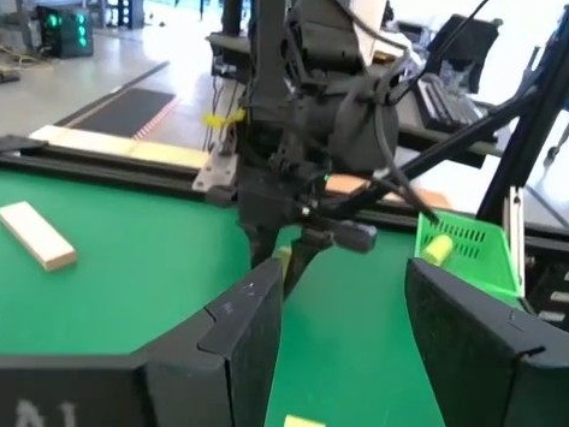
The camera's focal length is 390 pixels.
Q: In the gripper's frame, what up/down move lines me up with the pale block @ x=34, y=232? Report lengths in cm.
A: 10.6 centimetres down
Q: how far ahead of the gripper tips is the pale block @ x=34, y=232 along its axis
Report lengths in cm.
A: 28.8 centimetres
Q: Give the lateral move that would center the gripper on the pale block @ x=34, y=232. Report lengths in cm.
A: 30.5 centimetres left
